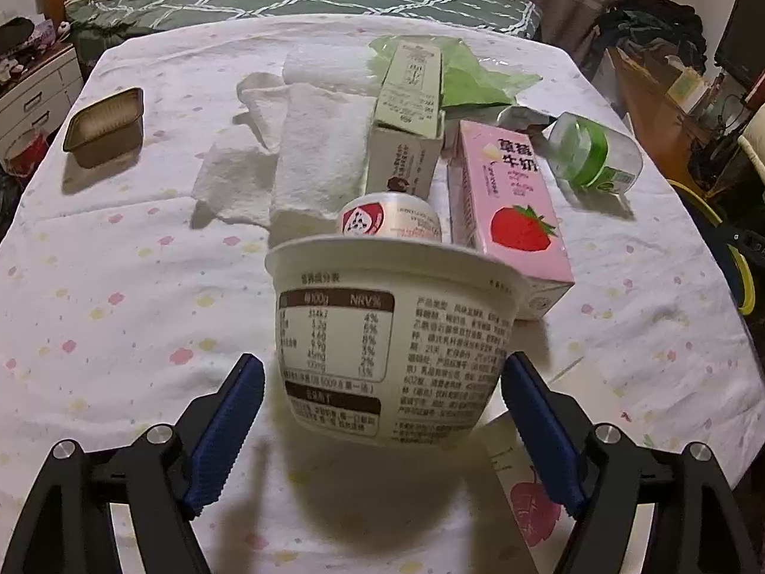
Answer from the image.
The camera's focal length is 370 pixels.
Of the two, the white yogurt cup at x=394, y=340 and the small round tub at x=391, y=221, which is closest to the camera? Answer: white yogurt cup
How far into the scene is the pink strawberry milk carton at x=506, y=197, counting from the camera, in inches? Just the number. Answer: 7.2
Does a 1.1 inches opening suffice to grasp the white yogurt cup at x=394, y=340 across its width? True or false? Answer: False
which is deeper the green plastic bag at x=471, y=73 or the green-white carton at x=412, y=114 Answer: green plastic bag
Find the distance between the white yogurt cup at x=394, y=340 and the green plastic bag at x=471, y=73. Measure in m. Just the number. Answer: 0.252
